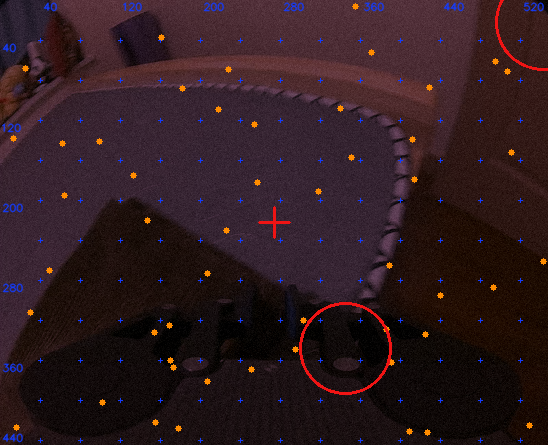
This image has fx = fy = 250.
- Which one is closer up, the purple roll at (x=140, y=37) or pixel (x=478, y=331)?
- Pixel (x=478, y=331)
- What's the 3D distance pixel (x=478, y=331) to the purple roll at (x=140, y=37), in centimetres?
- Approx. 172.5 centimeters
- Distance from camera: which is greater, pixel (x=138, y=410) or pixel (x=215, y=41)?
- Pixel (x=215, y=41)
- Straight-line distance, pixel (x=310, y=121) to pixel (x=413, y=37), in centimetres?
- Approx. 51.3 centimeters
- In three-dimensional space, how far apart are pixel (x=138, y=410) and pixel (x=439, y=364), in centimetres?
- Approx. 7.4 centimeters
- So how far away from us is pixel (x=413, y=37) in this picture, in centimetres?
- Approx. 49.8 centimeters
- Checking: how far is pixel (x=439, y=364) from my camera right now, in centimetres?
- Approx. 5.1 centimeters
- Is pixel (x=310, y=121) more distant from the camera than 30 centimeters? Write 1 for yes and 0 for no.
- 1
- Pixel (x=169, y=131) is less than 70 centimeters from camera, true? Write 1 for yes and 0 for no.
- 1
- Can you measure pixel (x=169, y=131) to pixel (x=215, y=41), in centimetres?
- Approx. 67.3 centimeters
